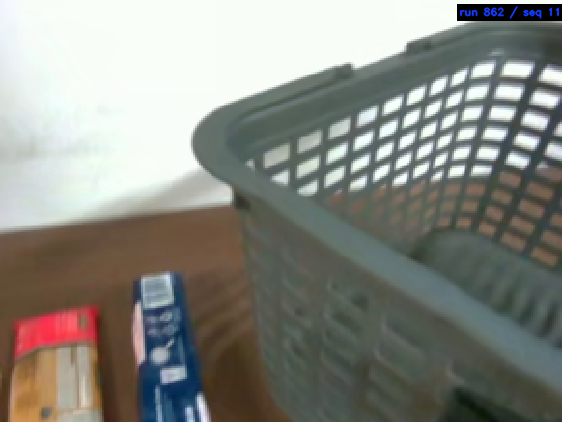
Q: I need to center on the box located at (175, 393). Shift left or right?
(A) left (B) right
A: A
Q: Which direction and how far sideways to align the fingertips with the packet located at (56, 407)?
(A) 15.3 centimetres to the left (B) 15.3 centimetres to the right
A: A
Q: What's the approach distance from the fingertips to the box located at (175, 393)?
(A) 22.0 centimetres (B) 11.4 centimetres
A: A
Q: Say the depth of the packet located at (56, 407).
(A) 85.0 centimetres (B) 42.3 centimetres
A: B
